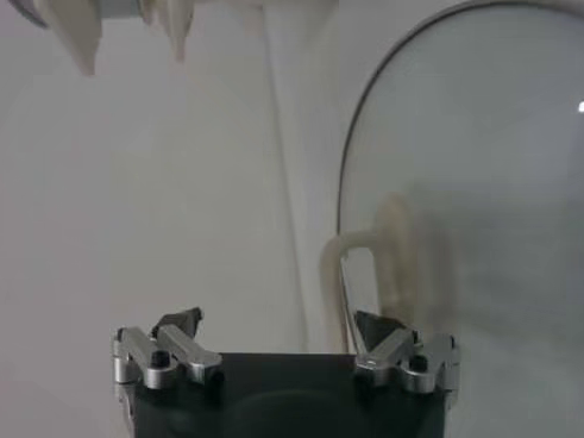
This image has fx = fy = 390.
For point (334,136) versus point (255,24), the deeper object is point (255,24).
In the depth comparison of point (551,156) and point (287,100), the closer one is point (551,156).
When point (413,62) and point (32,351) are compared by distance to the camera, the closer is point (413,62).
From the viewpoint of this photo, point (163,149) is 0.491 m away.
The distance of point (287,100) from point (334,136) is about 0.141 m.
